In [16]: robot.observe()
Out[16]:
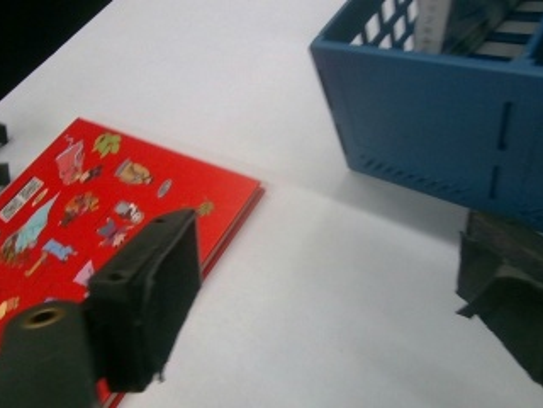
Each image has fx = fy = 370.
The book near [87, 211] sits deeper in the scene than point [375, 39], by 3.5 inches.
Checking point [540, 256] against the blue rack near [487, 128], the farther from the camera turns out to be the blue rack near [487, 128].
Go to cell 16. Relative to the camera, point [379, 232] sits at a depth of 7.8 inches.
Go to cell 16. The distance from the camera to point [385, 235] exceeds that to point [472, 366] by 1.8 inches.
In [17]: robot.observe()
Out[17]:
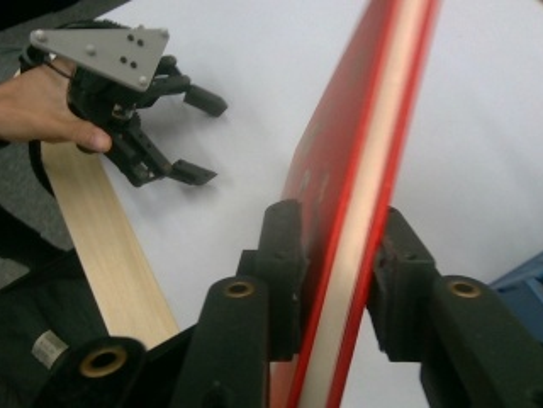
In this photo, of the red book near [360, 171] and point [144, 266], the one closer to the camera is the red book near [360, 171].
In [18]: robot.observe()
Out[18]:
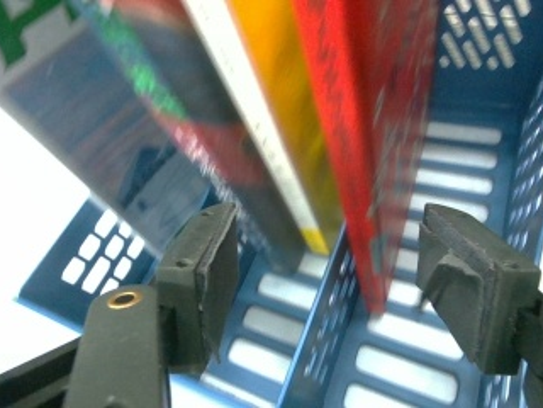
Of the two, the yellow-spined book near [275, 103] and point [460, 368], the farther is point [460, 368].
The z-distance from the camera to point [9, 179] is 16.8 inches.
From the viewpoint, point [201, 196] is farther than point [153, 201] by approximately 1.7 inches.
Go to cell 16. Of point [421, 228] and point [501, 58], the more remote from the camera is point [501, 58].
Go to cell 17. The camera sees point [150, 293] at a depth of 14.2 inches.
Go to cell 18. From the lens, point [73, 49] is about 5.8 inches away.
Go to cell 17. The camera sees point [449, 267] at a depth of 12.2 inches.
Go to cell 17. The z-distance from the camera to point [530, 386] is 1.8 inches.
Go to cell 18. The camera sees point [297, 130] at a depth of 6.9 inches.
